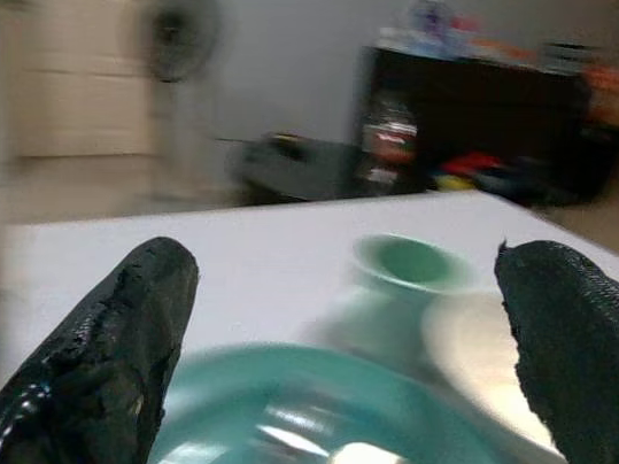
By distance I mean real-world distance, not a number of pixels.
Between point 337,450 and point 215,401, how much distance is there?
72 millimetres

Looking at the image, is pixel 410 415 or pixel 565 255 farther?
pixel 410 415

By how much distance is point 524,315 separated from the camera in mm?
90

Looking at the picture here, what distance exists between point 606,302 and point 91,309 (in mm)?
77

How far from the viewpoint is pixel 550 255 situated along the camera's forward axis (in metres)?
0.085

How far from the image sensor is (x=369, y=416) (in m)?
0.265

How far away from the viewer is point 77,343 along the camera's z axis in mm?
62

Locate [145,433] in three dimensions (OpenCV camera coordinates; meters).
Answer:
(-0.025, 0.031, 0.073)

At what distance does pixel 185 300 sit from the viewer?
0.309 ft

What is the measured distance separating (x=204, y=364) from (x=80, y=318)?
216mm

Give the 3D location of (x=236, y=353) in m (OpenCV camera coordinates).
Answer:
(-0.044, 0.072, 0.279)

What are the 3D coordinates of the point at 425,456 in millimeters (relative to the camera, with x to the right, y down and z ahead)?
(62, 120, 248)

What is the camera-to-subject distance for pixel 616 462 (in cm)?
6.6

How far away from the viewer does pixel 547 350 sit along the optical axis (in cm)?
8.1

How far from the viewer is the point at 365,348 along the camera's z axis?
0.329 m

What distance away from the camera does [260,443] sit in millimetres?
253

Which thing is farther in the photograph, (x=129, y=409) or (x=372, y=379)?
(x=372, y=379)

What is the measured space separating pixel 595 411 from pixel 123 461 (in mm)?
70

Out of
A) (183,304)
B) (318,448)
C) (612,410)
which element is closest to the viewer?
(612,410)

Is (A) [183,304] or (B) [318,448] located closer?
(A) [183,304]

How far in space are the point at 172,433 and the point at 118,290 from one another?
206 millimetres

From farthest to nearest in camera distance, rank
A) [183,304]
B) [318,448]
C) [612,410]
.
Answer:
[318,448] > [183,304] > [612,410]

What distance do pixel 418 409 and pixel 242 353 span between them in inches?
4.18
